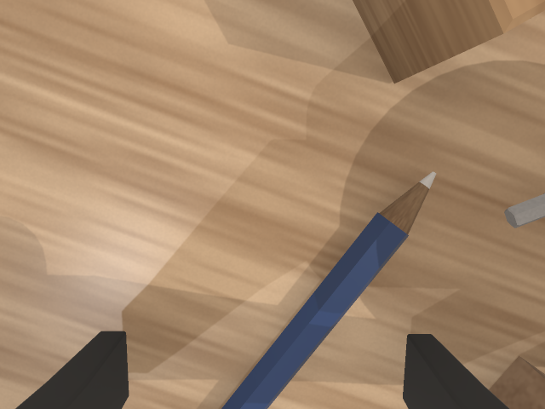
Question: camera to the pencil @ x=330, y=300 distance pls
Measure in centimeters.
Answer: 10.2cm

Question: How much distance lies between the surface at x=86, y=3 and the pencil @ x=330, y=300, point to point? Measure in centimeters.
Answer: 9.7cm

Question: Please determine how far apart the surface at x=155, y=48 and the surface at x=450, y=210 are. Measure in centimeters.
Answer: 8.9cm

